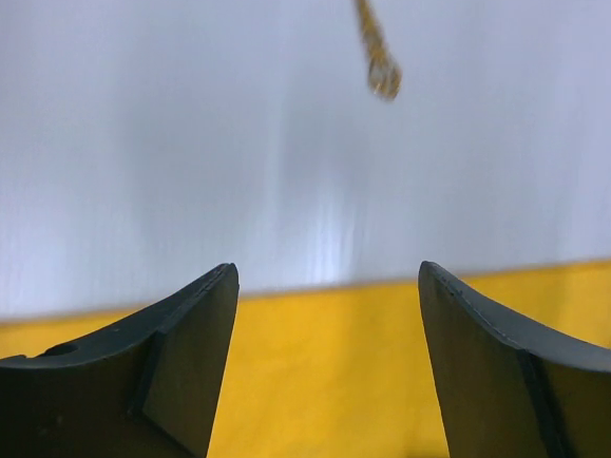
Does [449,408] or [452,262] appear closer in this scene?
[449,408]

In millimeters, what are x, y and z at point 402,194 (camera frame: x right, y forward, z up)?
(61, 256, 22)

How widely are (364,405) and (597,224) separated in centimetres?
21.9

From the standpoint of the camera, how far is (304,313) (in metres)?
0.25

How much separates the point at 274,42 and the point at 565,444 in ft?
0.72

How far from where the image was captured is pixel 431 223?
264 millimetres

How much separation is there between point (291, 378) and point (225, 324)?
13.7 centimetres

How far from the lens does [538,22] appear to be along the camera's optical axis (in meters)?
0.26

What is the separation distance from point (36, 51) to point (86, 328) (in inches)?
5.54

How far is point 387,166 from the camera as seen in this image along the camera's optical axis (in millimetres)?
251

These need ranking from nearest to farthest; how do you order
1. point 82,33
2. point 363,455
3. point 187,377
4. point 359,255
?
1. point 187,377
2. point 82,33
3. point 359,255
4. point 363,455

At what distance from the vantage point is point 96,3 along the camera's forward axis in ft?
0.66

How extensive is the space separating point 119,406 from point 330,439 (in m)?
0.23

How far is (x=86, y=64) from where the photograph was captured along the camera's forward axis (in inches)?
8.08

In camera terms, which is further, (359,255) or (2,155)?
(359,255)

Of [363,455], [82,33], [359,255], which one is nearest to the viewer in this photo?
[82,33]

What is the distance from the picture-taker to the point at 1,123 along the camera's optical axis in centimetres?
20.1

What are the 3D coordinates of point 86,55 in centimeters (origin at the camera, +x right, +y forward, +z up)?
(-10.8, 20.5, 8.6)

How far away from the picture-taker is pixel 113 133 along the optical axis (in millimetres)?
213

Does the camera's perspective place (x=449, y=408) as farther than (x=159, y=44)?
No

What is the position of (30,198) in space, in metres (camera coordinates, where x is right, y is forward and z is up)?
(-0.137, 0.209, 0.015)

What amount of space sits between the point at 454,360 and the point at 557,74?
254mm

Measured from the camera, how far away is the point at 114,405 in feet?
0.22
